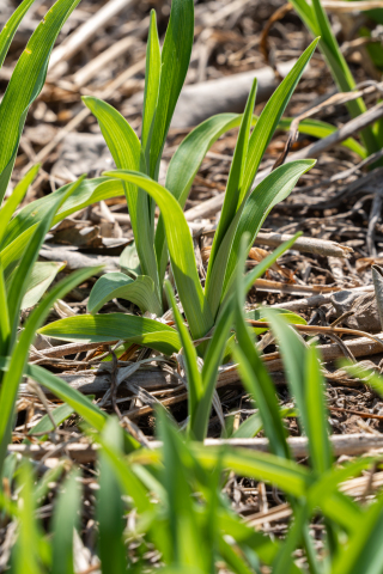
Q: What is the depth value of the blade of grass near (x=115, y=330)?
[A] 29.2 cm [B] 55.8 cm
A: [B] 55.8 cm
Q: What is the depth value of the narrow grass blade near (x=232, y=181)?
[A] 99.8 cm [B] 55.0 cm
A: [B] 55.0 cm
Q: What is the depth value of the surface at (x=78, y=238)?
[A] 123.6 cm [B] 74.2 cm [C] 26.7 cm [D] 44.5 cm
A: [B] 74.2 cm
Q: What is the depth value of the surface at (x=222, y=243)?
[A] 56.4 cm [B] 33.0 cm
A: [A] 56.4 cm
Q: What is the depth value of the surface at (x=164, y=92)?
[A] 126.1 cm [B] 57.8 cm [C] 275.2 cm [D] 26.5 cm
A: [B] 57.8 cm
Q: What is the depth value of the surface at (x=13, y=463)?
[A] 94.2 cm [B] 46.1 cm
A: [B] 46.1 cm
